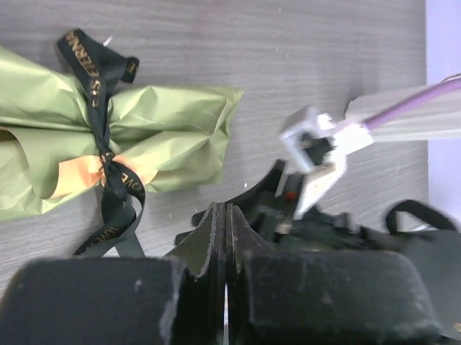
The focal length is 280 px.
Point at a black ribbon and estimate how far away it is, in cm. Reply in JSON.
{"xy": [98, 67], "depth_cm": 24.8}
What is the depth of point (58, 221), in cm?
28.3
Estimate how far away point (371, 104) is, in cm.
45.8
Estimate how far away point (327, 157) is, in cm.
19.0
